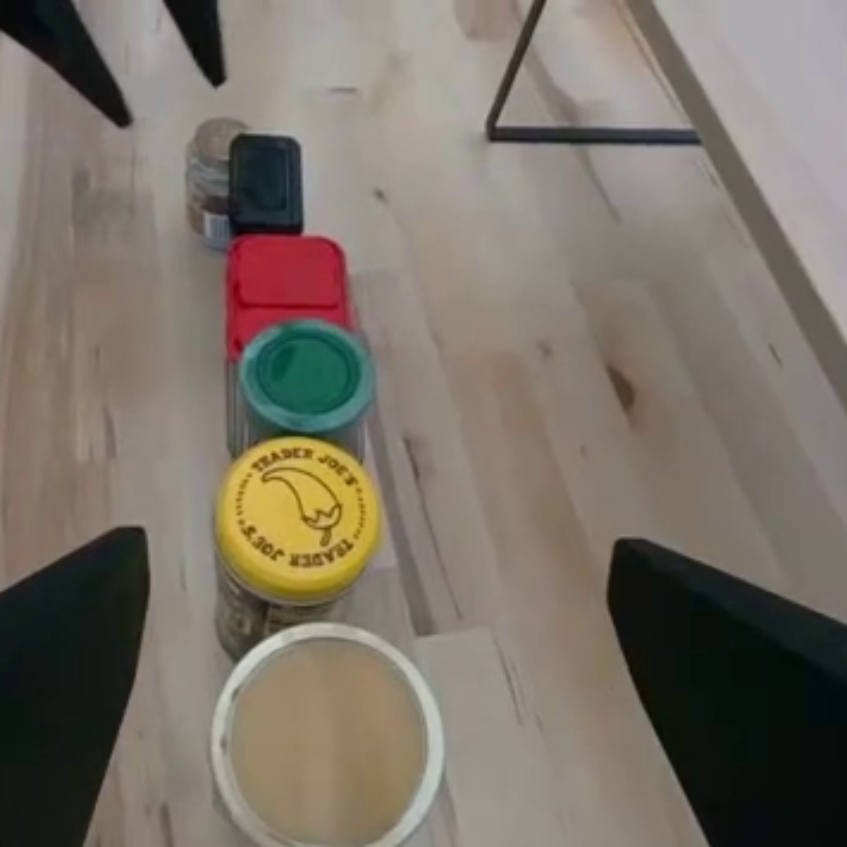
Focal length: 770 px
Operator question: how far should I jog the arm left/right and up/down to center on the furikake jar @ (330, 745)?
(A) 0.2 inches left, 3.3 inches down
(B) 0.2 inches left, 3.3 inches up
Answer: (A) 0.2 inches left, 3.3 inches down
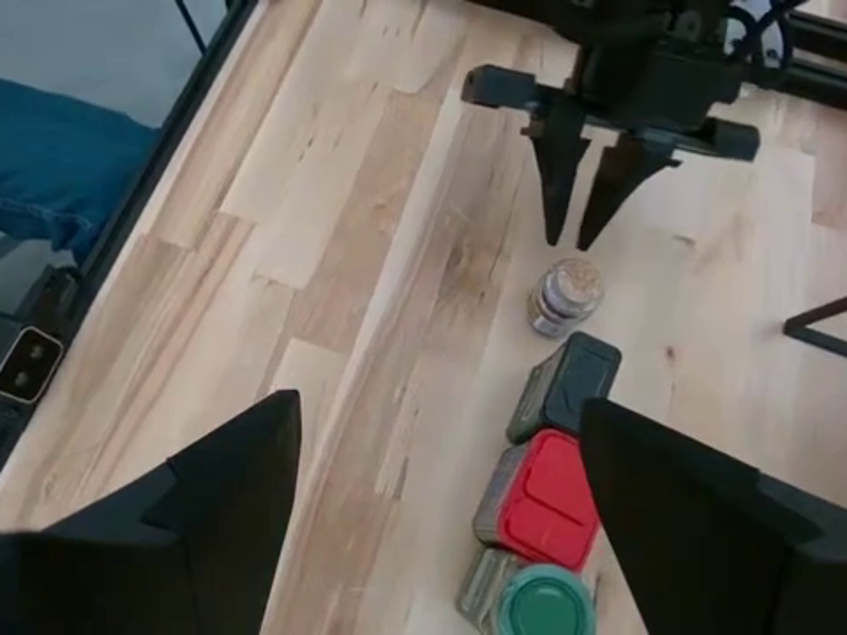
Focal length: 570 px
Operator question: how far should I jog the arm left/right and up/down to center on the red tin @ (544, 494)?
(A) 2.7 inches right, 5.1 inches up
(B) 2.7 inches left, 5.1 inches down
(C) 2.7 inches left, 5.1 inches up
(D) 2.7 inches right, 5.1 inches down
Answer: (D) 2.7 inches right, 5.1 inches down
